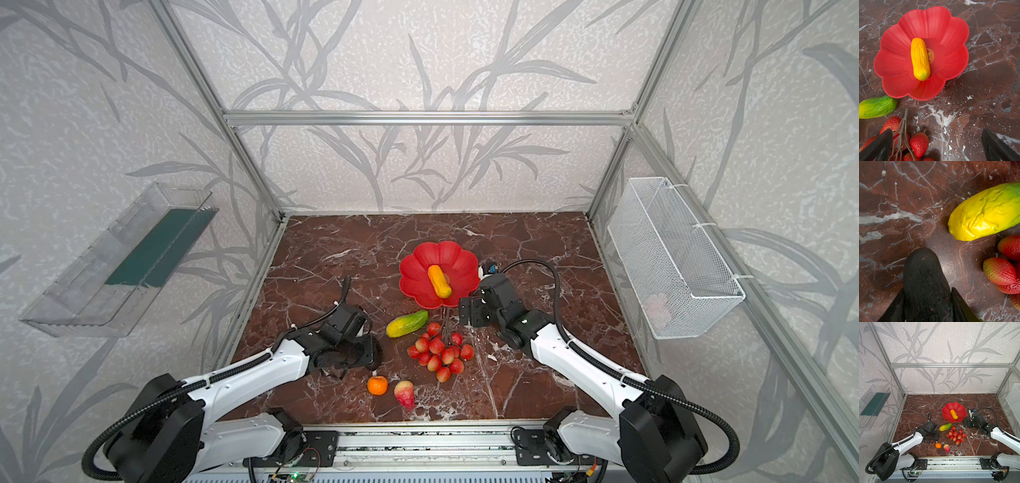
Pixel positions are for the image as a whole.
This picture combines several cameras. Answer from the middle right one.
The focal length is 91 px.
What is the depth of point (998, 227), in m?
0.087
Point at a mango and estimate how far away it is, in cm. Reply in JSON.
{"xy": [1000, 208], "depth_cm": 8.1}
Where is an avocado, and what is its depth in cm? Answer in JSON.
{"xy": [923, 272], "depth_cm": 7.8}
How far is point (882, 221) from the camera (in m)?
0.094
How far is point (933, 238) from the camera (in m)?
0.114
